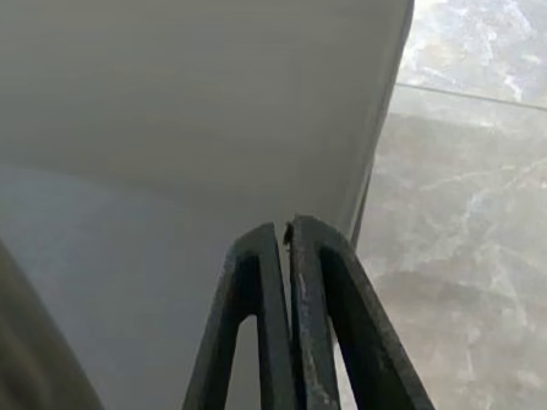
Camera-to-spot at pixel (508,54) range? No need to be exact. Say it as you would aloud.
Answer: One thousand three hundred forty-eight millimetres
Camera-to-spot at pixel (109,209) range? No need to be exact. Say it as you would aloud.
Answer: Two hundred seventy-seven millimetres
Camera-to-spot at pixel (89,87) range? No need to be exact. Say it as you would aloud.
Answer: Three hundred twenty-four millimetres
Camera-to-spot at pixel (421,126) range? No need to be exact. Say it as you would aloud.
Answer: One thousand two hundred ten millimetres
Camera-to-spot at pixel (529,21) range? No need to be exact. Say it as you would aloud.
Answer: One thousand four hundred seventeen millimetres
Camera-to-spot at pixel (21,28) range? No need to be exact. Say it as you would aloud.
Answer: Three hundred fifty-one millimetres
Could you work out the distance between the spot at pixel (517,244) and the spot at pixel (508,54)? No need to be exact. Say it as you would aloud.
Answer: Four hundred seventeen millimetres
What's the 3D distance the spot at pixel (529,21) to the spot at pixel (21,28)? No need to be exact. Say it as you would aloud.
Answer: One thousand two hundred twenty-six millimetres
